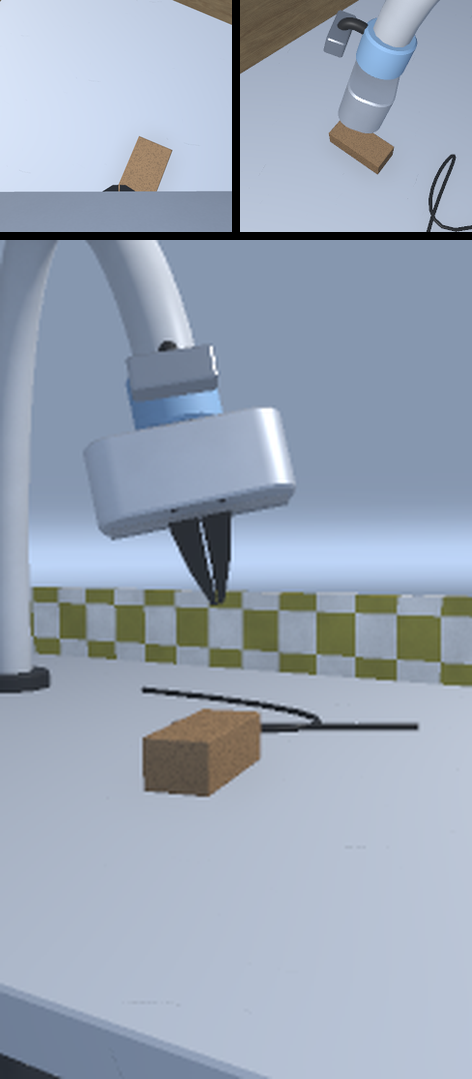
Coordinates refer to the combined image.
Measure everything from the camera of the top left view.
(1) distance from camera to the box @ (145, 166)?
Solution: 217 millimeters
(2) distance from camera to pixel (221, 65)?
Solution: 264 millimeters
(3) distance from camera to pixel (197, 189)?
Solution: 231 millimeters
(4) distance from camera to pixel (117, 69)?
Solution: 303 millimeters
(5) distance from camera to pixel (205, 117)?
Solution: 251 millimeters
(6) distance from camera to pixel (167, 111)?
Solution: 266 millimeters
